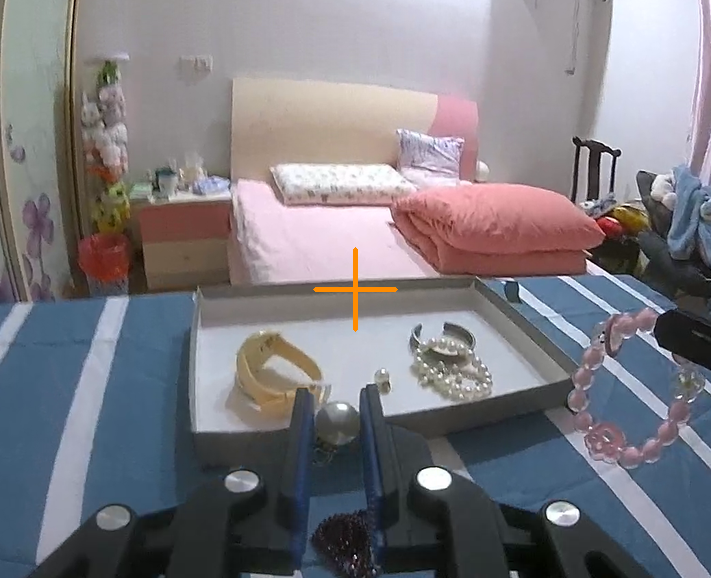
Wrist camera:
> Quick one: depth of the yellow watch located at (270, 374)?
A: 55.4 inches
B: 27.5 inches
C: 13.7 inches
C
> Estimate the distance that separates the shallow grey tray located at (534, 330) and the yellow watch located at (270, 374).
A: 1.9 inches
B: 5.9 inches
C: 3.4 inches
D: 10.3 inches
D
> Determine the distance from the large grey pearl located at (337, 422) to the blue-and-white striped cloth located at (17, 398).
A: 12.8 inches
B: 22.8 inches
A
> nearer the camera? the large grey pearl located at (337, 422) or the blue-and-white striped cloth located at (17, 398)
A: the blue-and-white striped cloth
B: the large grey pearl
B
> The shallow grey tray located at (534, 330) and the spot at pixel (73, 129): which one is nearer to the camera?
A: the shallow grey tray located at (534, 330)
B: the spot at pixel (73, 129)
A
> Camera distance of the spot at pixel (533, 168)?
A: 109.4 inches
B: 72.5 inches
A
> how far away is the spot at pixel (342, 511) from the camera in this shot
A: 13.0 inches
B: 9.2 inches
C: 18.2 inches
B
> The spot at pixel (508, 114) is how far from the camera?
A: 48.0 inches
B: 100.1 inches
B
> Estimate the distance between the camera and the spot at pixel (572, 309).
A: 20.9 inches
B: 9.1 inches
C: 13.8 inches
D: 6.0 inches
A
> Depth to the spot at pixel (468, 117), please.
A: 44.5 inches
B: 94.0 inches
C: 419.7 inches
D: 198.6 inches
B
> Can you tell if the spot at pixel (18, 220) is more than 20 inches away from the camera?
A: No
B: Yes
B
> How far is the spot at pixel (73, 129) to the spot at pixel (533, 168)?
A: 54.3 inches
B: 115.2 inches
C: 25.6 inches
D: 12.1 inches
B
